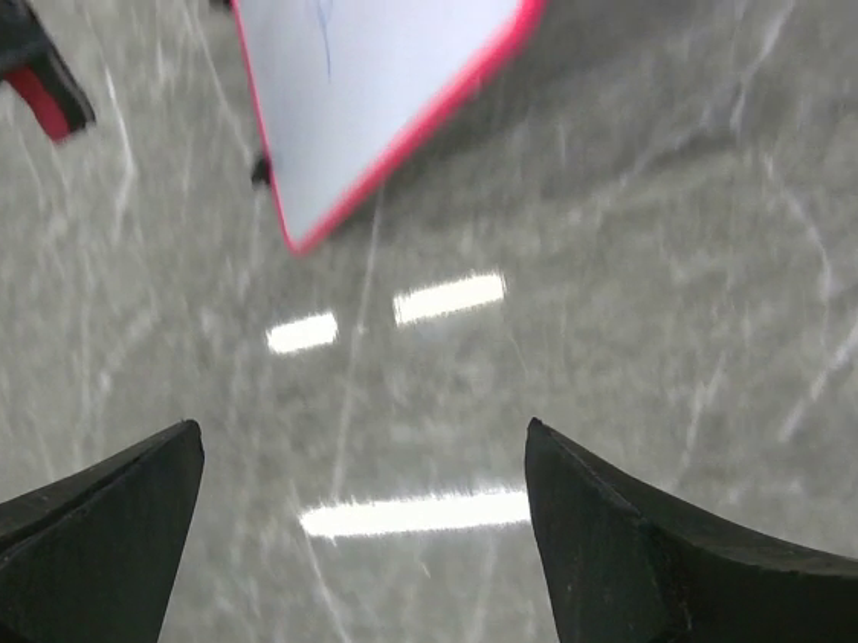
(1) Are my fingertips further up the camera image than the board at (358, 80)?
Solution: No
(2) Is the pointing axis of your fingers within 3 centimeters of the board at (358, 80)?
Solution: Yes
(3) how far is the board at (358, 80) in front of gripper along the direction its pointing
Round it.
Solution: Approximately 22 centimeters
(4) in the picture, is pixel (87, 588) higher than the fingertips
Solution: No
